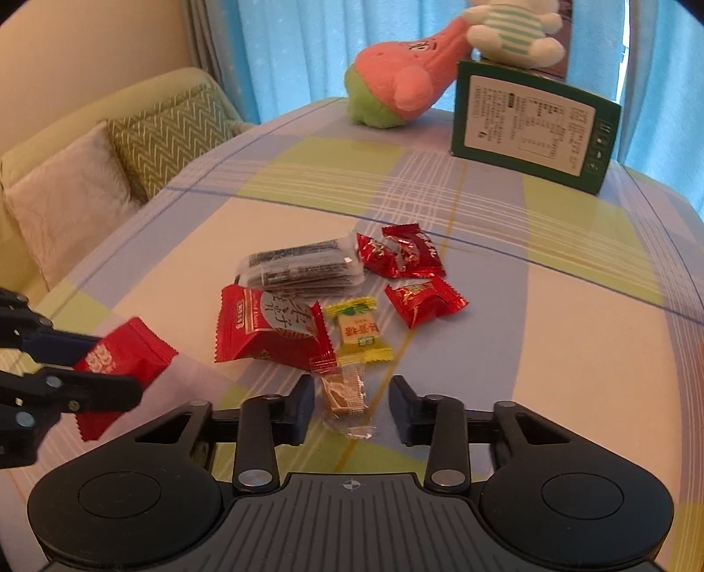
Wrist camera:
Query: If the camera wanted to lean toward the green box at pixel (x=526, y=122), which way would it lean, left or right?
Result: Right.
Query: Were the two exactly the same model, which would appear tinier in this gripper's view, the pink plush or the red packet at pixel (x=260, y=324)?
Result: The pink plush.
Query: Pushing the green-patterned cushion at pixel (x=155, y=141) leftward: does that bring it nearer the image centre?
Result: No.
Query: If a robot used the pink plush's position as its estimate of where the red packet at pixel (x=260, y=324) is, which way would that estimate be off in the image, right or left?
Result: Right.
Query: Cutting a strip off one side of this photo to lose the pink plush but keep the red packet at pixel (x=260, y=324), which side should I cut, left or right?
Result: Right.
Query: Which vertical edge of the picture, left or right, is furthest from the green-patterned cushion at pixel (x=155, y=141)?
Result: Right.
